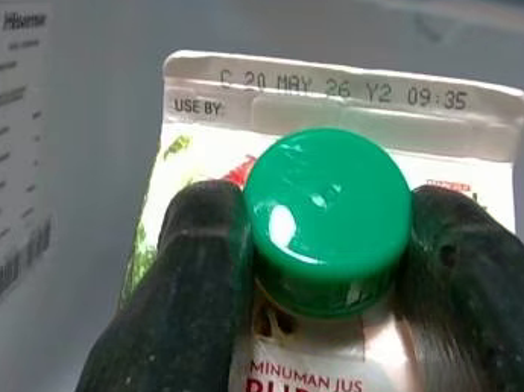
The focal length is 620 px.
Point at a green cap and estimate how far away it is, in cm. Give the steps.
Location: (327, 195)
Edge pixels: (328, 129), (328, 316)
Apparent size = 316 - 129 = 187 px
True size ≈ 3.0 cm
Distance = focal length × true size / apparent size = 620 × 3.0 / 187 = 9.9 cm
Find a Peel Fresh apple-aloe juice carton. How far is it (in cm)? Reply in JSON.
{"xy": [327, 146], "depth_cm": 10.1}
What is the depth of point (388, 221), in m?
0.09
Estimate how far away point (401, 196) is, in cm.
9.6
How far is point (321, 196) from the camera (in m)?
0.09
